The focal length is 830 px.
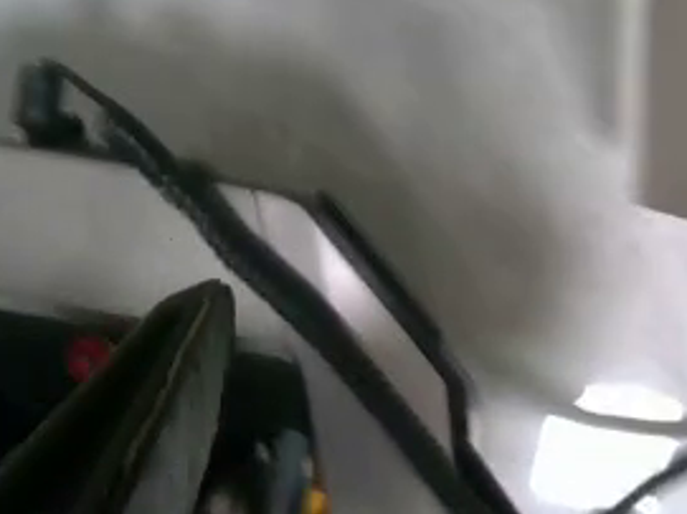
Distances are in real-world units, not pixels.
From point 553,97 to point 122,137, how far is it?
0.380m

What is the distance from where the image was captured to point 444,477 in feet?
1.692

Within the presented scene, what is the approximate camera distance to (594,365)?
2.449 feet

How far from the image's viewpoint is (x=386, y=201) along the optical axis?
2.512ft

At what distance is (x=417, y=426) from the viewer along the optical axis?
1.688 feet

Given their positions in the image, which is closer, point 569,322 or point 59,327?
point 59,327

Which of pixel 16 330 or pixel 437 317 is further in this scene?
pixel 437 317

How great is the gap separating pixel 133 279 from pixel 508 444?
39.7cm

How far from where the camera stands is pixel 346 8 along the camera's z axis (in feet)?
2.470

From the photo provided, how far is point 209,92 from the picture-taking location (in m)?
0.782

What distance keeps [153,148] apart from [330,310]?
0.140 metres

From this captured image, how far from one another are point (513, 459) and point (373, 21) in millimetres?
419

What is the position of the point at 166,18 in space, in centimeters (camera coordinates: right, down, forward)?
(-14.9, -20.5, 78.0)

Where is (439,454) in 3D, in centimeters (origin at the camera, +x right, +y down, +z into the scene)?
(6.1, 12.5, 51.7)

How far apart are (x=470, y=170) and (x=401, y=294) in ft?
0.812

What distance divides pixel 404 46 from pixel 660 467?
45.5 centimetres

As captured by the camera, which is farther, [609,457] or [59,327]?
[609,457]

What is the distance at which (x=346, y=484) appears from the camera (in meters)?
0.536

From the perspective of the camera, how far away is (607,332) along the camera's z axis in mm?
741

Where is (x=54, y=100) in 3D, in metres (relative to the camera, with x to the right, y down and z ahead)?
(-0.178, -0.098, 0.577)

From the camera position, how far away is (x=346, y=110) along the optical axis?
0.763m
